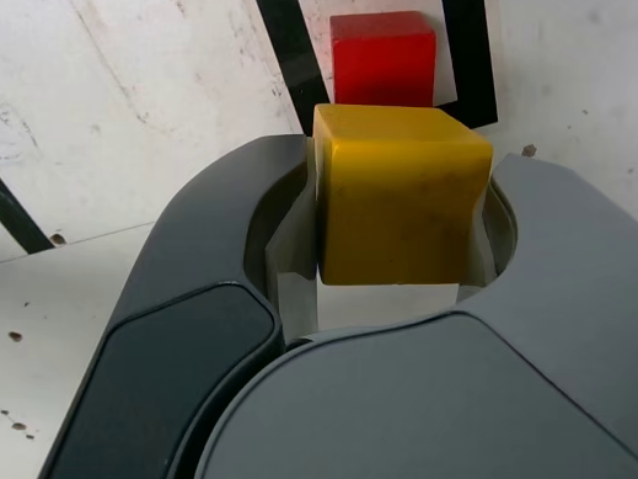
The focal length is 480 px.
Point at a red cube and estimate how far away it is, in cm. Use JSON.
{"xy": [382, 58], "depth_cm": 19.0}
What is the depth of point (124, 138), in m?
0.253
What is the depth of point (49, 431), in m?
0.410
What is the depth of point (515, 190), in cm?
9.0
